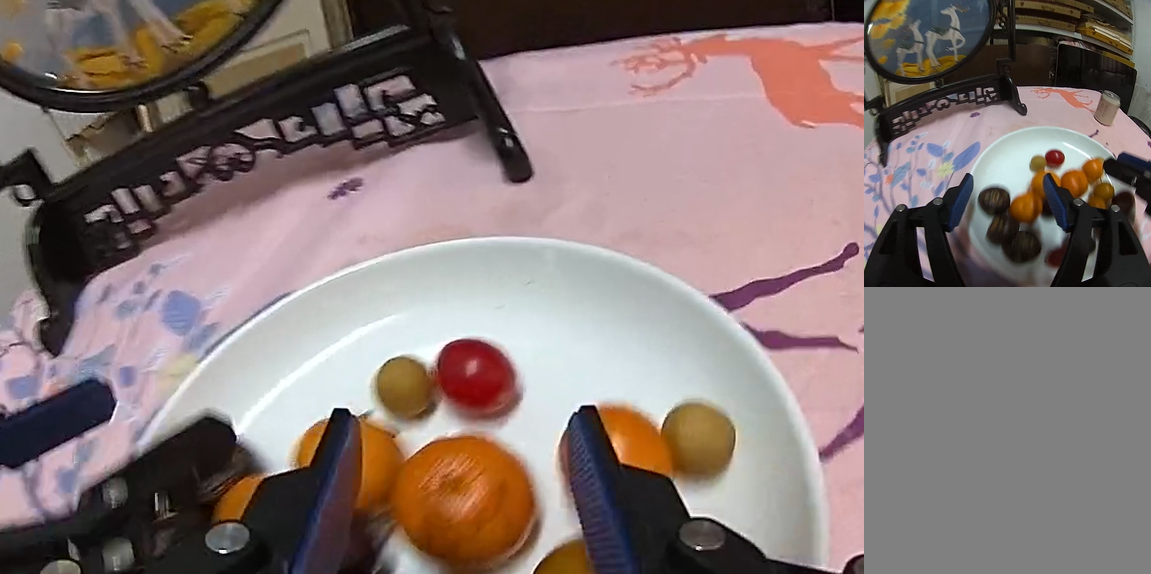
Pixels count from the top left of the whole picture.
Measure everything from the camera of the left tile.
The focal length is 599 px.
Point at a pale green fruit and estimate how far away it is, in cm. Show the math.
Position in the image: (404, 386)
Edge pixels: (393, 359), (416, 419)
Apparent size = √((416 − 393)² + (419 − 359)²) = 64 px
Actual size ≈ 2.5 cm
Depth = focal length × actual size / apparent size = 599 × 2.5 / 64 = 23.4 cm
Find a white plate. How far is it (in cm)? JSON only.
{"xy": [573, 283], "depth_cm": 24.1}
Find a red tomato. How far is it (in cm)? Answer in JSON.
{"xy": [473, 372], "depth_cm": 21.5}
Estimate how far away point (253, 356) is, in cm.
25.7
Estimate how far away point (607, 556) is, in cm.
8.5
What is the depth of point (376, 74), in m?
0.382
